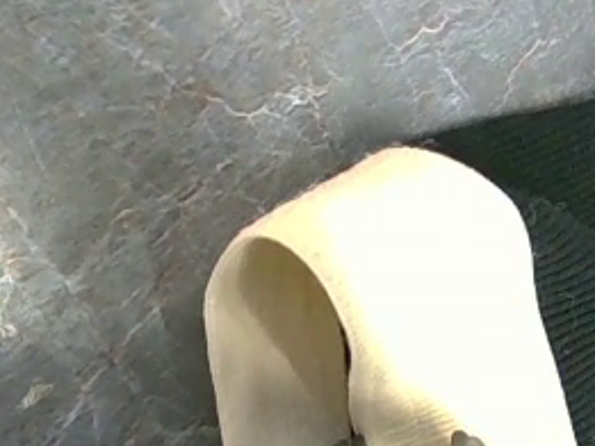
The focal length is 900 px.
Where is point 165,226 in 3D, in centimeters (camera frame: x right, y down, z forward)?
(-1.8, 0.1, 12.7)

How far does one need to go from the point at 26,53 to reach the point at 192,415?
5.3cm

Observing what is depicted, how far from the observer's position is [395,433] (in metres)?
0.129

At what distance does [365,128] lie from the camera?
147 mm

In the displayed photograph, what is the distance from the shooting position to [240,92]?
0.133m

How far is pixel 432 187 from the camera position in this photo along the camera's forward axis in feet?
0.426

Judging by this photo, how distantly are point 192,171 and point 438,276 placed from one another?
38mm

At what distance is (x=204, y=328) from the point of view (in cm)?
13.1

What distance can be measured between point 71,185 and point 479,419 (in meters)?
0.068

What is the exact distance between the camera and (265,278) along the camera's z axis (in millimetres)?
130

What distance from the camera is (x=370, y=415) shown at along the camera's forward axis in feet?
0.423

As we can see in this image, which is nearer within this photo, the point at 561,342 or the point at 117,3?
the point at 117,3

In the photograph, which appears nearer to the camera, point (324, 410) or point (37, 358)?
point (37, 358)

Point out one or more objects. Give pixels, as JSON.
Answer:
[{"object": "cream band", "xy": [427, 290]}]

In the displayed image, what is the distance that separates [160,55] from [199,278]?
1.20 inches

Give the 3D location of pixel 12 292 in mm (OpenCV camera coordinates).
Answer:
(-35, 9, 115)

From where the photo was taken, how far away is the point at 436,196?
13.0 cm
